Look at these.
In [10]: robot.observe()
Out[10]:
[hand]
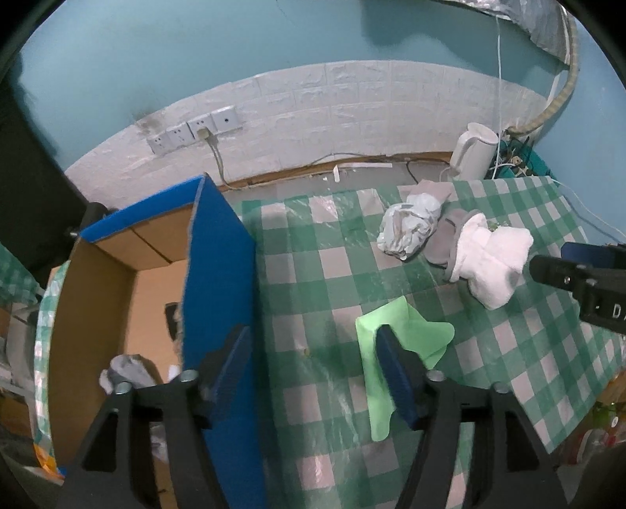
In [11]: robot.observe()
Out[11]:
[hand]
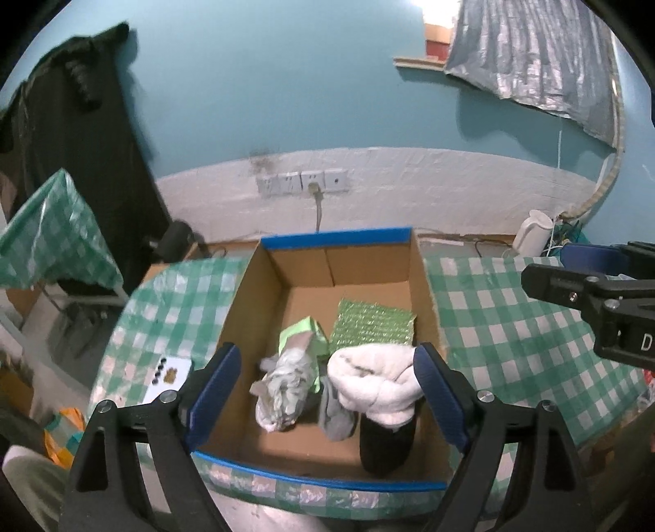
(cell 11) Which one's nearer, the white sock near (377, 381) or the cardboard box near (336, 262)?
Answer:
The white sock
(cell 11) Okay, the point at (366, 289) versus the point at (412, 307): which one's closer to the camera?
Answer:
The point at (412, 307)
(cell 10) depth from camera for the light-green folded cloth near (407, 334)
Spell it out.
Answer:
Twenty-two centimetres
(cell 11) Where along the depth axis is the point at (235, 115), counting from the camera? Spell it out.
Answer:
Seventy centimetres
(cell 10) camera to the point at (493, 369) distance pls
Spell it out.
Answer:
Nineteen centimetres
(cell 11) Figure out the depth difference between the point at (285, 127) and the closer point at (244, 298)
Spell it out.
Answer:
Forty-two centimetres
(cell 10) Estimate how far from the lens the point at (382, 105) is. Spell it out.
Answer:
Sixty-six centimetres
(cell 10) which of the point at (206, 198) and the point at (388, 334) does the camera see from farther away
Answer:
The point at (206, 198)
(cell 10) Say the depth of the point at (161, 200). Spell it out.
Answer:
Nineteen centimetres
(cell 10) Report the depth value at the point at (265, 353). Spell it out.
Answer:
Twenty-one centimetres
